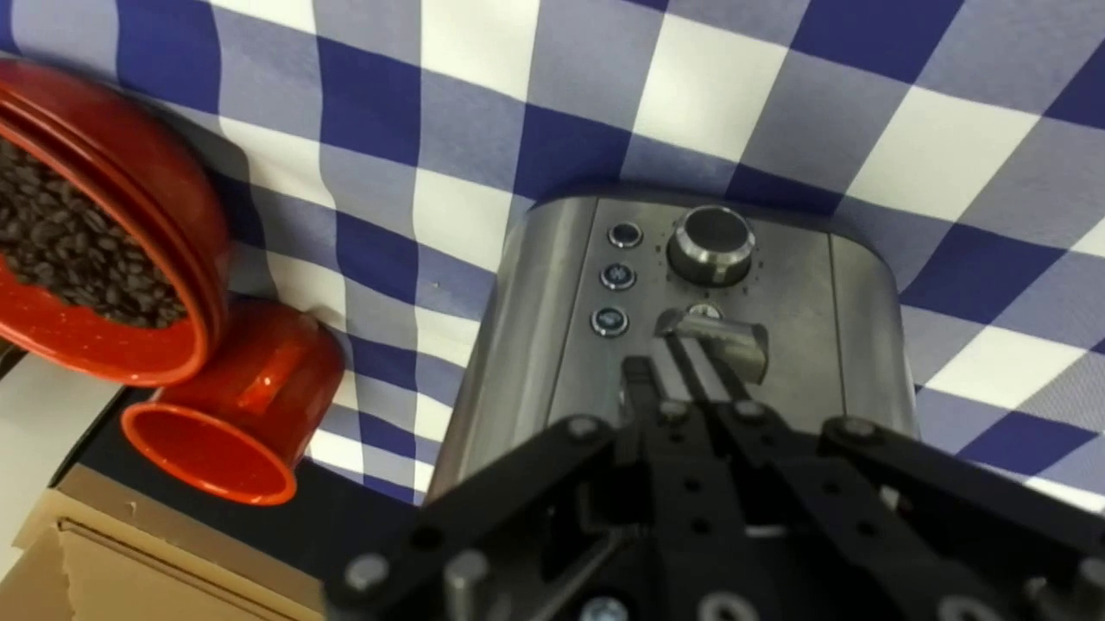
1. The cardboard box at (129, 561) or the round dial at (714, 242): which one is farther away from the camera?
cardboard box
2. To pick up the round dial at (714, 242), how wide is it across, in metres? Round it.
0.03
